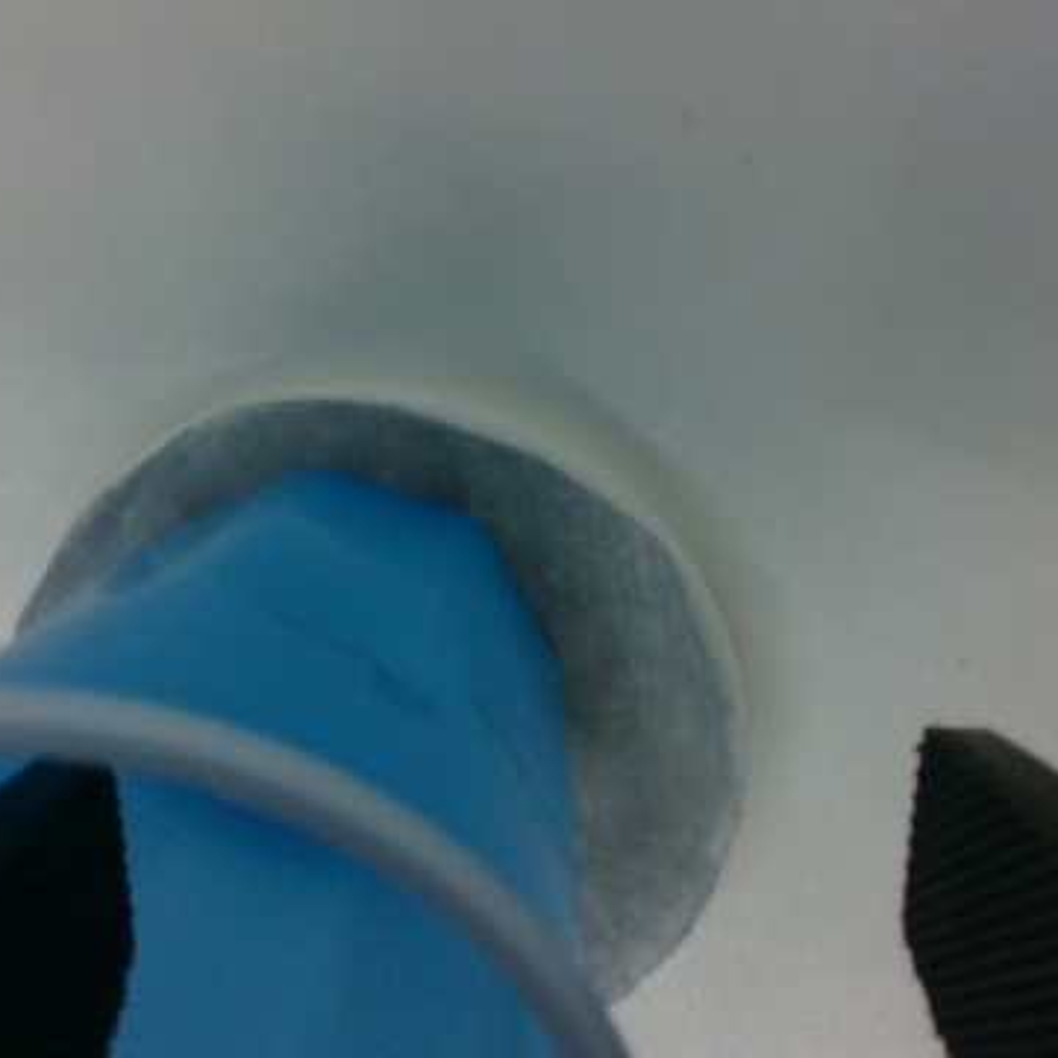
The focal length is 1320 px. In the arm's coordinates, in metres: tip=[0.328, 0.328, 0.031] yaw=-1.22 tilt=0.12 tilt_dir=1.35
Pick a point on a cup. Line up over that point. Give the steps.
Cup: pixel (339, 662)
Where the gripper would land: (548, 753)
Offset right in the picture ≈ -0.022 m
Offset up in the picture ≈ 0.012 m
Picture right, in the arm's axes = (cos(yaw), sin(yaw)) = (cos(-1.22), sin(-1.22)) = (0.344, -0.939)
Picture up, in the arm's axes = (-sin(yaw), cos(yaw)) = (0.939, 0.344)
Move = offset right × picture right + offset up × picture up = -0.022 × (0.344, -0.939) + 0.012 × (0.939, 0.344) = (0.004, 0.025) m
Target = tip + move = (0.328, 0.328) + (0.004, 0.025) = (0.332, 0.353) m
Distance to move = √(0.004² + 0.025²) = 0.025 m
Lined up already (within 0.02 m)? 0.025 ≥ 0.02, so no
